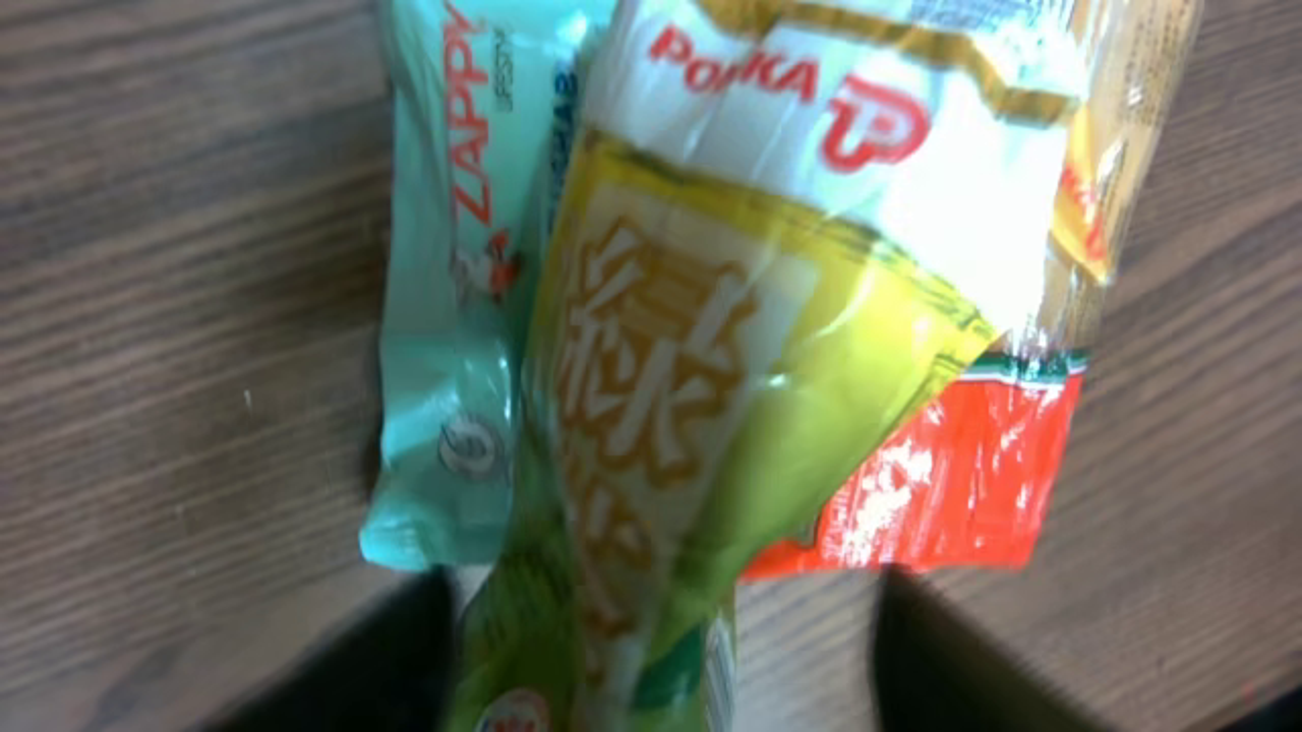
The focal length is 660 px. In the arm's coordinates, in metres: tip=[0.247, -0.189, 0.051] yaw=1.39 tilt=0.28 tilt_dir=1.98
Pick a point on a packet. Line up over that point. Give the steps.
Packet: at (491, 57)
Spot straight below the gripper: (587, 435)
Offset right in the image ≈ -0.018 m
Offset up in the image ≈ 0.074 m
Image right, in the arm's axes = (cos(yaw), sin(yaw)) = (cos(1.39), sin(1.39)) = (0.180, 0.984)
Image up, in the arm's axes = (-sin(yaw), cos(yaw)) = (-0.984, 0.180)
Move = offset right × image right + offset up × image up = -0.018 × (0.180, 0.984) + 0.074 × (-0.984, 0.180) = (-0.076, -0.004) m
Target = tip + move = (0.247, -0.189) + (-0.076, -0.004) = (0.171, -0.193) m
Distance to move = √((-0.076)² + (-0.004)²) = 0.076 m
Lined up before the move (within 0.02 m)? 0.076 ≥ 0.02, so no
